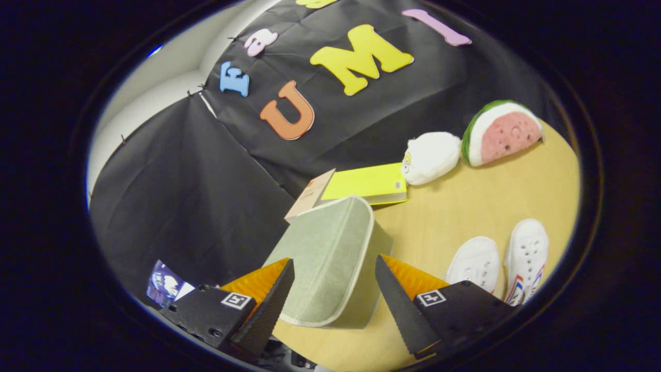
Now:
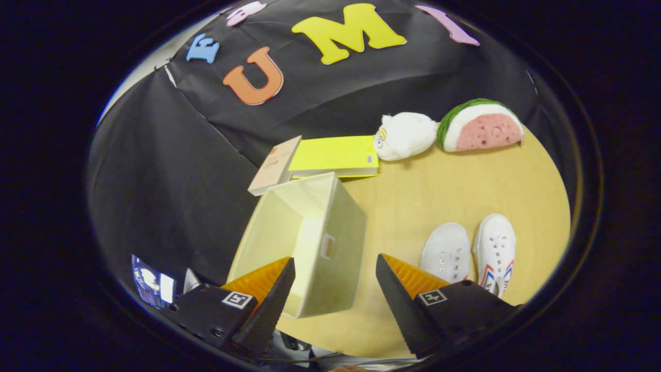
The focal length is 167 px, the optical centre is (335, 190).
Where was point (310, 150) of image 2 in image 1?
[343, 181]
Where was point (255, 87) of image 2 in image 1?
[290, 122]
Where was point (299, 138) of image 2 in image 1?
[333, 171]
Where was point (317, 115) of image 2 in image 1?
[349, 147]
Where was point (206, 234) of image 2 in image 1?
[241, 257]
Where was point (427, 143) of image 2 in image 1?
[452, 160]
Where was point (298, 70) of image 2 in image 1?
[326, 102]
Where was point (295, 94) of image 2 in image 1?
[326, 128]
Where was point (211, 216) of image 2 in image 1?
[249, 242]
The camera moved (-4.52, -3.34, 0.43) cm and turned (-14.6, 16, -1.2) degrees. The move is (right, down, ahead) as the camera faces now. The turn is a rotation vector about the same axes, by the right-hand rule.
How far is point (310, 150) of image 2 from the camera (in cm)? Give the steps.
In image 1: (343, 181)
Lens distortion: too large to triangulate
Depth ~ 52.0 cm
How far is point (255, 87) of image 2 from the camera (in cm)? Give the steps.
In image 1: (290, 122)
Lens distortion: too large to triangulate
Depth ~ 52.4 cm
